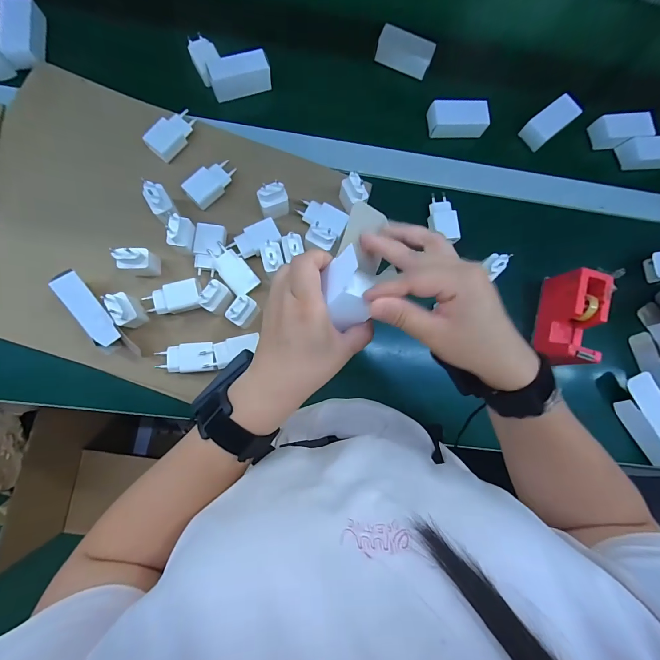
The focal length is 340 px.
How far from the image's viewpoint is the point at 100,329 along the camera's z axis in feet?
1.41

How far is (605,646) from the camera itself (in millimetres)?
140

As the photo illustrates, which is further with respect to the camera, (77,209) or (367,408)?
(77,209)

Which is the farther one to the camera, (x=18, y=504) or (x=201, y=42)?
(x=18, y=504)

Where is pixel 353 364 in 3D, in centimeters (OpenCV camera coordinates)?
(4.3, 6.2, 60.6)

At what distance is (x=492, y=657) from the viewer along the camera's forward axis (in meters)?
0.14

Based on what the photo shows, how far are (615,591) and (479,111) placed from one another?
623 millimetres

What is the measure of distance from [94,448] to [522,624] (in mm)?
1014

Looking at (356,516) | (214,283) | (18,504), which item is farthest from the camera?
(18,504)

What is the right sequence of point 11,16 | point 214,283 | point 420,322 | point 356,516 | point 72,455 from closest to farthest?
point 356,516 < point 420,322 < point 214,283 < point 11,16 < point 72,455

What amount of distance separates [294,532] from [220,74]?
60.8 centimetres

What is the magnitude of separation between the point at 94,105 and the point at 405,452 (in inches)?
26.42

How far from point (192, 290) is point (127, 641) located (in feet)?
1.26

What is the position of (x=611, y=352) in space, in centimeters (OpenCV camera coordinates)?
(46.6, 3.7, 56.2)

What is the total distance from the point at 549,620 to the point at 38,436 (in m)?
0.88

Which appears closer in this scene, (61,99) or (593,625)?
(593,625)

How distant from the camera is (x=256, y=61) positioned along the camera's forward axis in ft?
1.69

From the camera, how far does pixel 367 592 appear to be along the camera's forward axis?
0.522ft

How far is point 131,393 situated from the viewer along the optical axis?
0.48m

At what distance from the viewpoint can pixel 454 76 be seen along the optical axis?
1.00 m

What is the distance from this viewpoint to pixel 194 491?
0.25 metres

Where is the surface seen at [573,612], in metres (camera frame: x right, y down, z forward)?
(0.108, 0.125, 0.150)

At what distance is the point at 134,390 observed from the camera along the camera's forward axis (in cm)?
48.4
